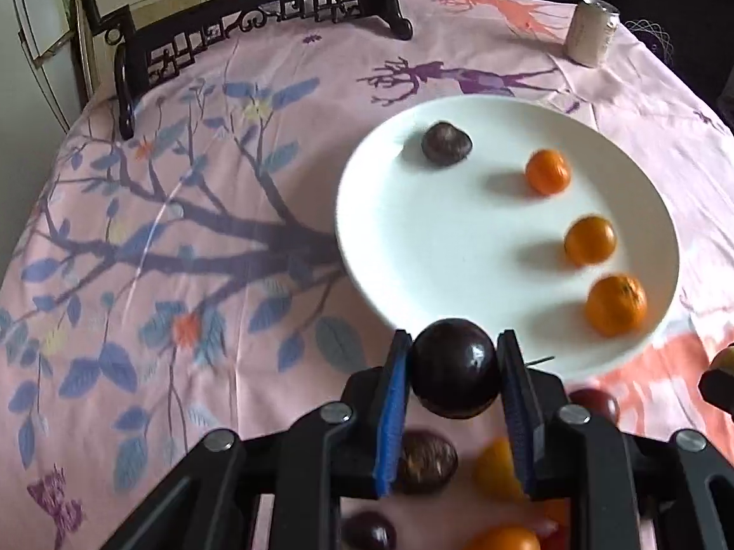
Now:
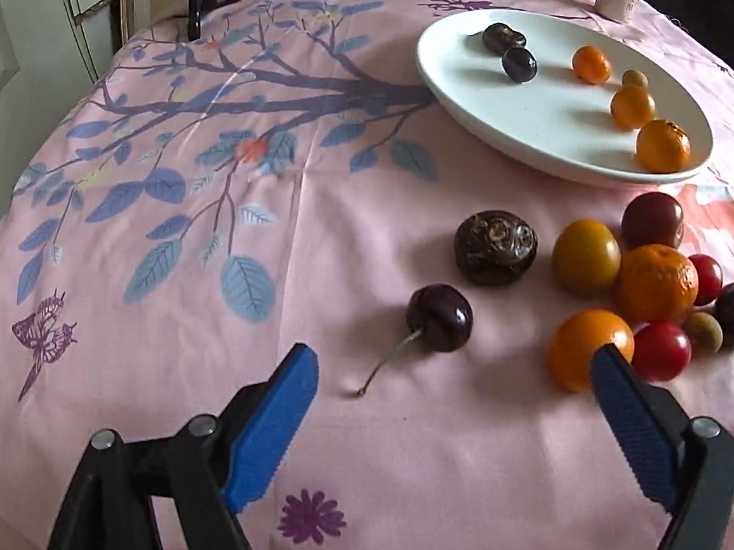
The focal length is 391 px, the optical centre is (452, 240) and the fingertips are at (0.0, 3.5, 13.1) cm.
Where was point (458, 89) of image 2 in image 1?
[387, 242]
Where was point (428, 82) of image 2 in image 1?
[341, 251]
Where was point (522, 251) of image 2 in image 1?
[443, 469]
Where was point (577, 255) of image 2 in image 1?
[496, 473]
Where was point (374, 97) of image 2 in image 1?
[299, 253]
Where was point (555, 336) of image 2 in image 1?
[472, 546]
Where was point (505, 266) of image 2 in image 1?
[427, 485]
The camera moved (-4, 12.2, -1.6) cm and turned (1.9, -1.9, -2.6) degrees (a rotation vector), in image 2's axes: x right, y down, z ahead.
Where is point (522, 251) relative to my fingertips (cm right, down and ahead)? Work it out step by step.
In image 1: (443, 469)
Lens distortion: too large to triangulate
Depth ≈ 18.8 cm
Right of the camera = (x - centre x) × depth / focal length = (522 - 452) × 18.8 / 391 = 3.4 cm
Down from the camera = (y - centre y) × depth / focal length = (251 - 240) × 18.8 / 391 = 0.5 cm
From the fingertips = (right, down, depth) - fingertips = (3.4, 0.5, 18.8) - (0.0, 3.5, 13.1) = (3.4, -3.0, 5.7) cm
Would closing now pinch that exact spot? no
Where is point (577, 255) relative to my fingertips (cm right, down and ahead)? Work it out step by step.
In image 1: (496, 473)
Lens distortion: too large to triangulate
Depth ≈ 17.8 cm
Right of the camera ≈ 5.9 cm
Down from the camera ≈ 0.7 cm
From the fingertips = (right, down, depth) - fingertips = (5.9, 0.7, 17.8) - (0.0, 3.5, 13.1) = (5.9, -2.8, 4.7) cm
Would closing now pinch that exact spot? no
